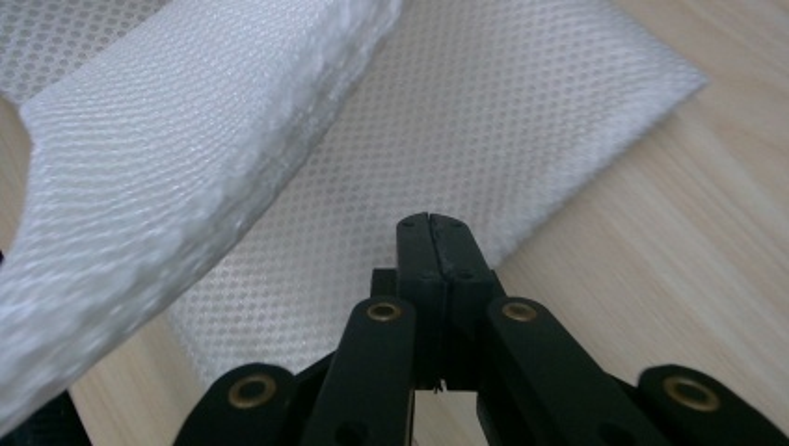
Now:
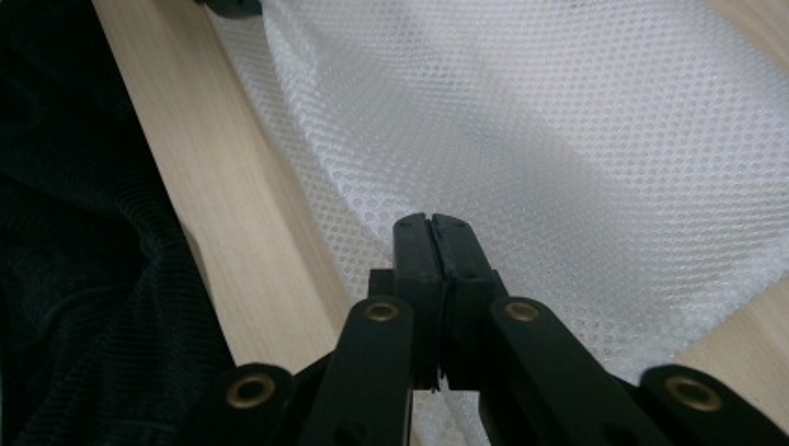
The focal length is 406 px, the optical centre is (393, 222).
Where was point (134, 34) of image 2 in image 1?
out of view
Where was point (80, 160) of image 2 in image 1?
out of view
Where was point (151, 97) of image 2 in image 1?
out of view
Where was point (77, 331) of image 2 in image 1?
out of view
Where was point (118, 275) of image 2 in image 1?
out of view
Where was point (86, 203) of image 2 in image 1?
out of view
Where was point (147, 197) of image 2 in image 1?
out of view
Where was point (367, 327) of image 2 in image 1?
on the gripper
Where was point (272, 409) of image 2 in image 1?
on the gripper
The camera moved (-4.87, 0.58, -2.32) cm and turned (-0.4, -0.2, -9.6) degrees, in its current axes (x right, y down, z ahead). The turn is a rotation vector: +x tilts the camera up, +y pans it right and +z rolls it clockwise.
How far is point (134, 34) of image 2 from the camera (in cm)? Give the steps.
Same point in image 1: out of view, so can't triangulate
Estimated depth ≈ 20.8 cm
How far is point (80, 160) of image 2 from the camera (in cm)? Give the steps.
Same point in image 1: out of view, so can't triangulate
Estimated depth ≈ 18.5 cm
